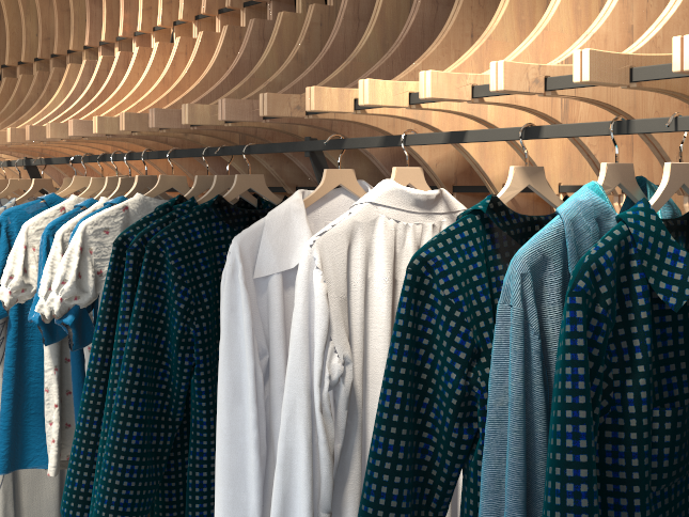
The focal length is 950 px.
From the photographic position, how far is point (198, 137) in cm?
320

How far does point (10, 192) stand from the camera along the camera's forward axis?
3740 mm

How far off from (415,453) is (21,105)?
13.0 feet

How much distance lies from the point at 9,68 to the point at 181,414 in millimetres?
3806

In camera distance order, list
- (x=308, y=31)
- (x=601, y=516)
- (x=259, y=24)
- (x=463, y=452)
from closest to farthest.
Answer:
1. (x=601, y=516)
2. (x=463, y=452)
3. (x=308, y=31)
4. (x=259, y=24)

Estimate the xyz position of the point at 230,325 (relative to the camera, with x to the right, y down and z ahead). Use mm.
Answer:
(-253, 146, 2103)

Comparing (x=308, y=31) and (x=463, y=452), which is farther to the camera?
(x=308, y=31)

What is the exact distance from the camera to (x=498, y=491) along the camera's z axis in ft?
5.14

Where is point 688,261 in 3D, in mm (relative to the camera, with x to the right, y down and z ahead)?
(543, 3, 1515)

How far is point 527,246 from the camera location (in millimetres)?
1533

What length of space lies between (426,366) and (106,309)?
1.11m

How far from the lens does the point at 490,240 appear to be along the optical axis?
1778 millimetres

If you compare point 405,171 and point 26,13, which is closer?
point 405,171

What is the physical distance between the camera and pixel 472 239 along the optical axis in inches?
68.3

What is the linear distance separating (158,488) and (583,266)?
5.10ft

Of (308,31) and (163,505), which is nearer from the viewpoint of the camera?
(163,505)

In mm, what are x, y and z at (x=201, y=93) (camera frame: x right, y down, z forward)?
(-554, -638, 3618)

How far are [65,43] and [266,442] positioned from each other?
3438mm

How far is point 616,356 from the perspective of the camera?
4.97ft

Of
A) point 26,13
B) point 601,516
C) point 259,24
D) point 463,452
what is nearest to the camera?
point 601,516

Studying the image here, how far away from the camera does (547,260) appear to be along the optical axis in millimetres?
1546

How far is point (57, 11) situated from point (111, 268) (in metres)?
2.89

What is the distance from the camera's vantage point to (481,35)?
2519mm
